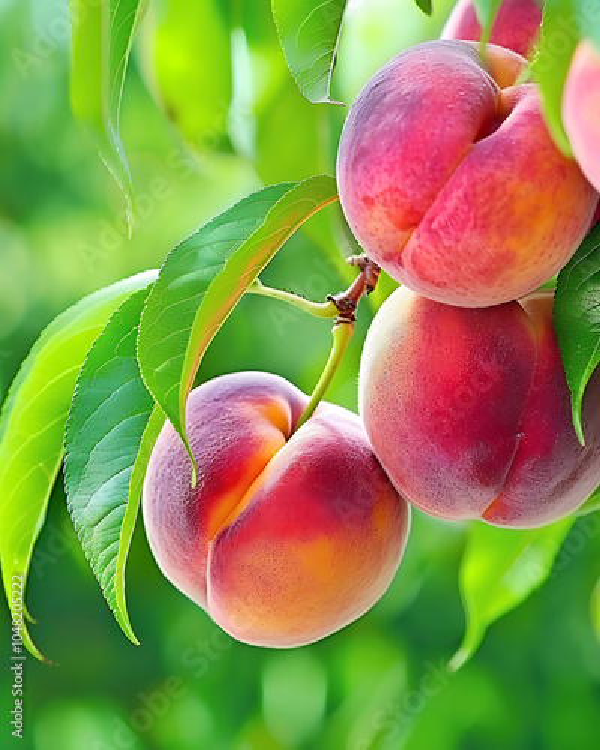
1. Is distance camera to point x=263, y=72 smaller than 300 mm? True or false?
false
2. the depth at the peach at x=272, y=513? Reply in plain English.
450 mm from the camera.
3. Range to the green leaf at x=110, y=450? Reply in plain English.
442 mm, roughly.
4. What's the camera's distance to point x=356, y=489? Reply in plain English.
Maybe 451 mm.
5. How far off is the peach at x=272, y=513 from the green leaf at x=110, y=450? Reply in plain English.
It comes to 46 mm.
